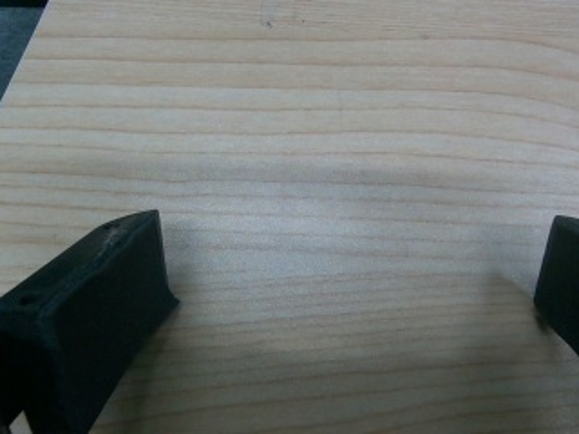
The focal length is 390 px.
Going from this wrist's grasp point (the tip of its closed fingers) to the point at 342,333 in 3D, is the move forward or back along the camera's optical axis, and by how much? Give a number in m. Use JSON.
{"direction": "back", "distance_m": 0.017}

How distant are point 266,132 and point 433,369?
0.263 feet

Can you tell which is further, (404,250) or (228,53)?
(228,53)

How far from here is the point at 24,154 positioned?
0.402 feet

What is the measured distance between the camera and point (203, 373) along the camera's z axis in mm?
94

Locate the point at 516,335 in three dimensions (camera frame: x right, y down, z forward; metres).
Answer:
(0.055, 0.029, 0.092)

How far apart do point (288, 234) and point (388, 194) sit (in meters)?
0.030

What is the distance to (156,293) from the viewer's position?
8.3 cm

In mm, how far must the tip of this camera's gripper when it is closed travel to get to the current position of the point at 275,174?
29

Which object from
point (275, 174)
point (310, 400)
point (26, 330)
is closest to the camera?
point (26, 330)

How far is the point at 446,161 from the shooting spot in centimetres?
11.3

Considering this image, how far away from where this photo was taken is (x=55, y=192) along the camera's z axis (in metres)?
0.117

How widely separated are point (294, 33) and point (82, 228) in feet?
0.307

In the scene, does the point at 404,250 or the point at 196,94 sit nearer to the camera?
the point at 404,250

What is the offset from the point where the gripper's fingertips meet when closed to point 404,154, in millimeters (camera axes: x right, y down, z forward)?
(17, -26, 2)

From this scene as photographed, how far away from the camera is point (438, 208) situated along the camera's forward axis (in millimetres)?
107

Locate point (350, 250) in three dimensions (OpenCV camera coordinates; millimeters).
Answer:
(16, 9, 104)

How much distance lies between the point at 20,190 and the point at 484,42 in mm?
155

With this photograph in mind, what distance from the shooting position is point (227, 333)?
3.82 inches

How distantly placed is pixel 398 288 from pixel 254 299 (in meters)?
0.037

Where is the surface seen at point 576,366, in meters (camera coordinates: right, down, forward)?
(0.068, 0.035, 0.088)

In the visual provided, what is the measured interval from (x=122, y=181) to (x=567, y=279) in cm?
11.5

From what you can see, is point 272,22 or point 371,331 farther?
point 272,22

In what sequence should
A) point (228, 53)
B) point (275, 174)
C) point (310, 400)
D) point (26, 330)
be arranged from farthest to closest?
point (228, 53), point (275, 174), point (310, 400), point (26, 330)

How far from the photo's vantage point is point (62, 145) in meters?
0.123

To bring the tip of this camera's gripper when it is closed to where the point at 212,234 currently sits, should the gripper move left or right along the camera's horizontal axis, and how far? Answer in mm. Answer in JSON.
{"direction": "left", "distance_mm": 38}

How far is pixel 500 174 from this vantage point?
0.111 meters
